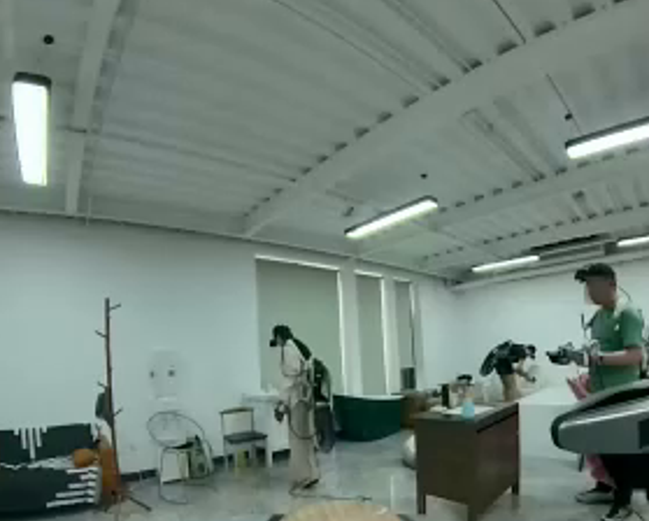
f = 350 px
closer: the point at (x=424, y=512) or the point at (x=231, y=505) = point at (x=424, y=512)
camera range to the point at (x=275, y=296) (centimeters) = 463
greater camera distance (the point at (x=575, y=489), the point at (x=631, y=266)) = point at (x=631, y=266)
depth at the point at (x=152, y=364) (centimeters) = 322
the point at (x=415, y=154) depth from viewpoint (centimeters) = 307
